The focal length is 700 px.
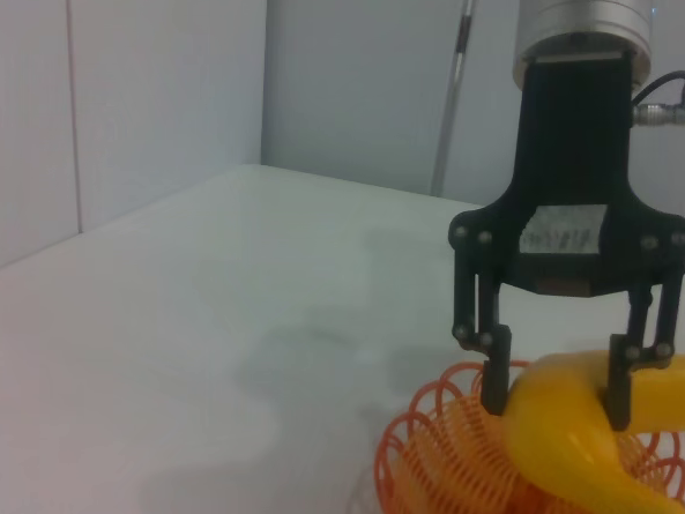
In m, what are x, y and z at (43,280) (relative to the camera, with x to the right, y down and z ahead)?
(-0.226, 0.018, 0.531)

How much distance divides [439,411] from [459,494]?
0.134 feet

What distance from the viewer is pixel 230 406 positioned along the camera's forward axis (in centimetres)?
40.1

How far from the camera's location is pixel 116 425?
0.375 metres

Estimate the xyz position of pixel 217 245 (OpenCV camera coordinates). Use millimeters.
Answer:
(-112, -10, 629)

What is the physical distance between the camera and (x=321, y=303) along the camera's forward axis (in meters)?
0.539

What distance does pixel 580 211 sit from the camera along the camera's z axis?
0.289 m

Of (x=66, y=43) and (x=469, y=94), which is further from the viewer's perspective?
(x=469, y=94)

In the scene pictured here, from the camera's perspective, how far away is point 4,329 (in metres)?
0.458

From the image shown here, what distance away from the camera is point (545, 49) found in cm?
30.7

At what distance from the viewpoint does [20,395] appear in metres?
0.393

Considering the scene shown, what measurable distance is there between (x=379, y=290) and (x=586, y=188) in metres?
0.293

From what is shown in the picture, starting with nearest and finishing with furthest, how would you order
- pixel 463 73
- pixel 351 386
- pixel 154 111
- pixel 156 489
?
pixel 156 489, pixel 351 386, pixel 154 111, pixel 463 73

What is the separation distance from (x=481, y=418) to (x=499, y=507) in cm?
5.0

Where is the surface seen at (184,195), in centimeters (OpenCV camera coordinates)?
(-16.9, -6.6, 75.0)

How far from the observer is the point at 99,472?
340 millimetres

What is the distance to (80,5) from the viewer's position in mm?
553

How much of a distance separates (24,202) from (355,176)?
433 mm

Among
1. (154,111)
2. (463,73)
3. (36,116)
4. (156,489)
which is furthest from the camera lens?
(463,73)

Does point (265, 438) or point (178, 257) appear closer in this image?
point (265, 438)

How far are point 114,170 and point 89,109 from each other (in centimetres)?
6.9

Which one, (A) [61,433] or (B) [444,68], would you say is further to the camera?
(B) [444,68]

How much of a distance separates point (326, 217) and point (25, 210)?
0.958ft
